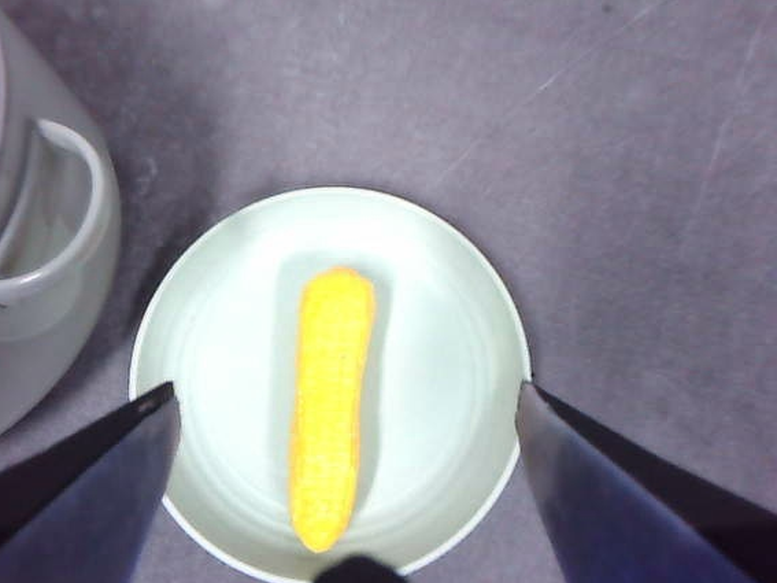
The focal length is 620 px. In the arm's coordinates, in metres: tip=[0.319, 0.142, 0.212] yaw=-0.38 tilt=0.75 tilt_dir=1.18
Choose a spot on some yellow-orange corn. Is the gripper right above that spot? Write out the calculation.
Yellow-orange corn: pixel (332, 405)
Going straight down, the gripper lands at: (343, 464)
Error right in the image: about -0.006 m
Error up in the image: about 0.027 m
Image right, in the arm's axes = (cos(yaw), sin(yaw)) = (cos(-0.38), sin(-0.38)) = (0.929, -0.371)
Image up, in the arm's axes = (-sin(yaw), cos(yaw)) = (0.371, 0.929)
Move = error right * image right + error up * image up = -0.006 * (0.929, -0.371) + 0.027 * (0.371, 0.929) = (0.004, 0.027) m
New position = tip + move = (0.319, 0.142) + (0.004, 0.027) = (0.323, 0.169) m
Length of the move = sqrt(0.004^2 + 0.027^2) = 0.027 m
Lined up (within 0.02 m)? 0.027 >= 0.02, so no
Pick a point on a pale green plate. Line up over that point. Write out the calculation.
Pale green plate: pixel (208, 301)
Going straight down, the gripper lands at: (343, 464)
Error right in the image: about -0.074 m
Error up in the image: about 0.087 m
Image right, in the arm's axes = (cos(yaw), sin(yaw)) = (cos(-0.38), sin(-0.38)) = (0.929, -0.371)
Image up, in the arm's axes = (-sin(yaw), cos(yaw)) = (0.371, 0.929)
Move = error right * image right + error up * image up = -0.074 * (0.929, -0.371) + 0.087 * (0.371, 0.929) = (-0.036, 0.108) m
New position = tip + move = (0.319, 0.142) + (-0.036, 0.108) = (0.283, 0.250) m
Length of the move = sqrt((-0.036)^2 + 0.108^2) = 0.114 m
Lined up to begin with (within 0.02 m)? 0.114 >= 0.02, so no
